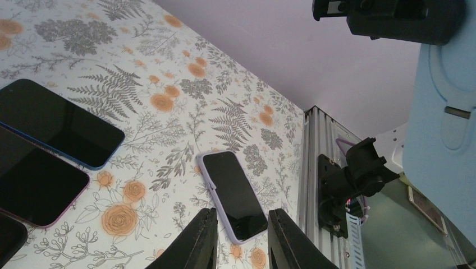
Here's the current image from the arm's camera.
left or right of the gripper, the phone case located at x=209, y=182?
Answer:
left
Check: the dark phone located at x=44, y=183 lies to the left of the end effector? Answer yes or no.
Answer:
yes
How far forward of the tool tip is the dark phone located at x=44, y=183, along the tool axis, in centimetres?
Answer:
about 13.9 centimetres
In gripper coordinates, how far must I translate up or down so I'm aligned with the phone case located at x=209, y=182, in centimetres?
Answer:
down by 15.7 centimetres
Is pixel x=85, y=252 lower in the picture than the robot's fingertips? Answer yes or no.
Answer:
yes
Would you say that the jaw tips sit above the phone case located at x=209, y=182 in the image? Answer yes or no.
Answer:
no
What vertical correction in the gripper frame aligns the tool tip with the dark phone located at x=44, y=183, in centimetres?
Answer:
down by 8.8 centimetres
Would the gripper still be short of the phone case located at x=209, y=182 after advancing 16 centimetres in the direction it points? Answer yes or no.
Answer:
yes
